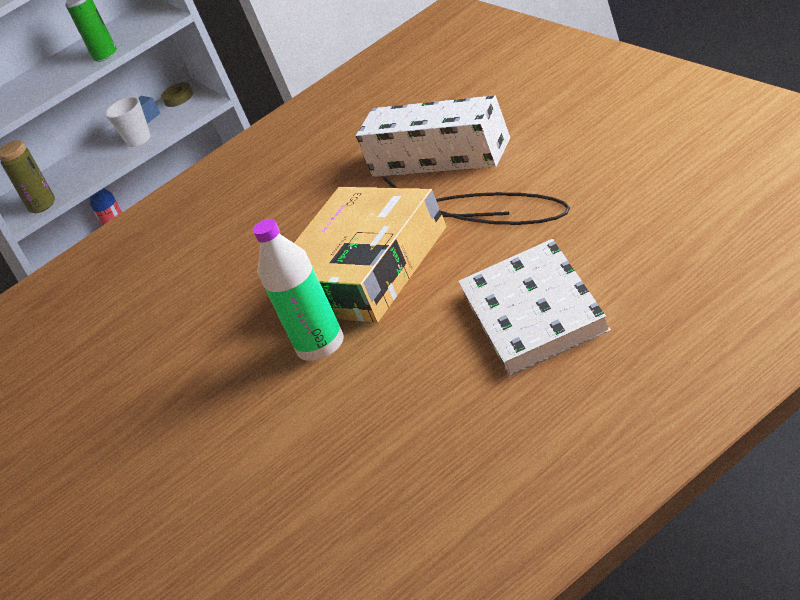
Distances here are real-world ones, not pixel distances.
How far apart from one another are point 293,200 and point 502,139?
0.330 m

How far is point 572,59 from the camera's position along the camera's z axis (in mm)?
2440

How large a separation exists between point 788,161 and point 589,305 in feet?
1.155

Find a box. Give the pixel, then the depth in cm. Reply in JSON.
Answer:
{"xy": [370, 246], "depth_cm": 209.6}

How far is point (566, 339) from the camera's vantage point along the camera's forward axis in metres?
1.894

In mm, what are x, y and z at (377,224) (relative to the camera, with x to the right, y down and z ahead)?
(-30, -100, 2133)

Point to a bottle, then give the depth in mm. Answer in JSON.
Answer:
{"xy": [296, 294], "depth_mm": 1994}

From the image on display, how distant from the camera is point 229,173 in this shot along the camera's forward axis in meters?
2.522

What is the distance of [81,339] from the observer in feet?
7.490

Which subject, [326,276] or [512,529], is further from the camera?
[326,276]

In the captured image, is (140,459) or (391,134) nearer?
(140,459)

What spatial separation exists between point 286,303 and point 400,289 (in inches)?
7.08

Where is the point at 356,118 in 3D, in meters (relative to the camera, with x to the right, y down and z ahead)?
(-0.068, -0.285, 2.523)

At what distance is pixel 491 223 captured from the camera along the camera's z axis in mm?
2160

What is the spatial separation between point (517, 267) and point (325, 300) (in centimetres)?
24.6

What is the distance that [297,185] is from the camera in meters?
2.420

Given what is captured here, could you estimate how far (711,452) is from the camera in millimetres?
1688

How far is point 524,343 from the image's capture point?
190.0 centimetres

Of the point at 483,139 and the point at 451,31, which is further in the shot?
the point at 451,31
